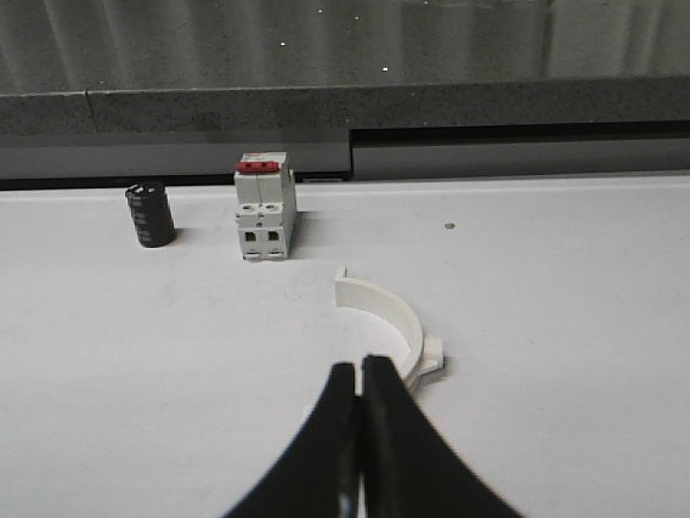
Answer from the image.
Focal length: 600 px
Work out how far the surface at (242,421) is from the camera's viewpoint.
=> 329mm
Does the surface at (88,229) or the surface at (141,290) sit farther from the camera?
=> the surface at (88,229)
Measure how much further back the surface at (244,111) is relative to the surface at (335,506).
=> 455mm
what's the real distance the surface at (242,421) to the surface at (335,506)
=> 271mm
